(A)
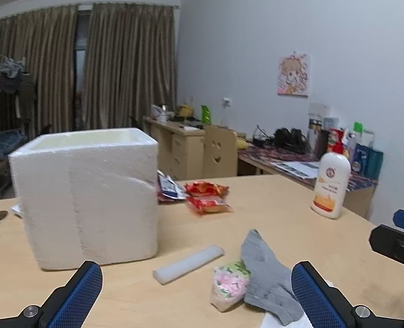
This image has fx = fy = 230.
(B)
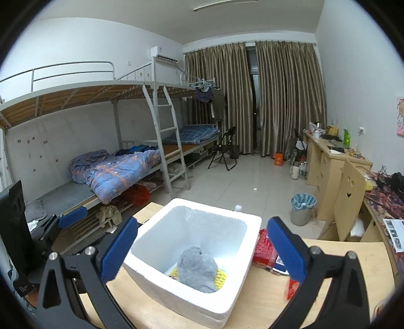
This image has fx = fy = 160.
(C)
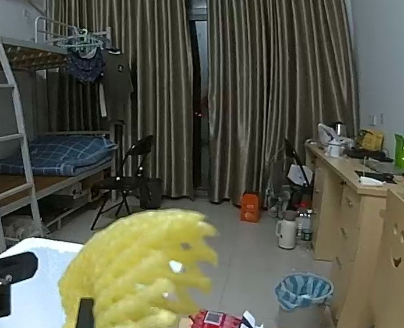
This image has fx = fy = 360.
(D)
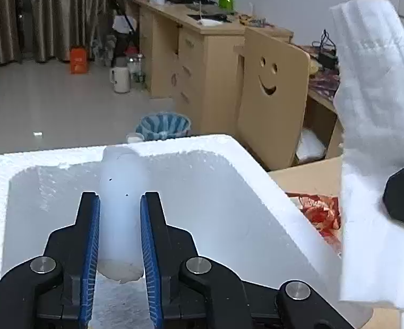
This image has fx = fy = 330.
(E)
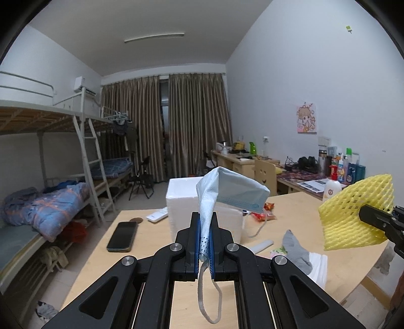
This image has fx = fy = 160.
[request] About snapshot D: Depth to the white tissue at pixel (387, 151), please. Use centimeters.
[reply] 10.4 cm.
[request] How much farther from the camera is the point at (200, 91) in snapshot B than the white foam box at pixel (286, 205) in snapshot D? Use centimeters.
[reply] 230.2 cm.
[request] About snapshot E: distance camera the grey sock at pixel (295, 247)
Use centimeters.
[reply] 32.0 cm.
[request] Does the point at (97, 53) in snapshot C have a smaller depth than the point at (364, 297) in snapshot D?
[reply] Nope.
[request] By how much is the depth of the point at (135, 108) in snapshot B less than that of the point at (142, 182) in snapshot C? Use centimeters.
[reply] 70.3 cm.
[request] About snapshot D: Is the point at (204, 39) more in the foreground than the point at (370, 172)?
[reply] Nope.
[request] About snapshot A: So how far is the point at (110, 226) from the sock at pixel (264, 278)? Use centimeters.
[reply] 19.1 cm.
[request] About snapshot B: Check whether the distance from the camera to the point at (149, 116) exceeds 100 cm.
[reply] Yep.
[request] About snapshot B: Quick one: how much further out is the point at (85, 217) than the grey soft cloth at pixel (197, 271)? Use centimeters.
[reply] 113.8 cm.
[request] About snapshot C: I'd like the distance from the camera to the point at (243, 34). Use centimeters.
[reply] 338.5 cm.
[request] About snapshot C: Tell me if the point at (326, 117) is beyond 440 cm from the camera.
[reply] Nope.
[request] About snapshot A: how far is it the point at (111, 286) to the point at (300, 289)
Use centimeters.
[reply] 22.7 cm.
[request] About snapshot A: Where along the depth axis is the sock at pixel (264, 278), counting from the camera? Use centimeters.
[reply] 22.0 cm.
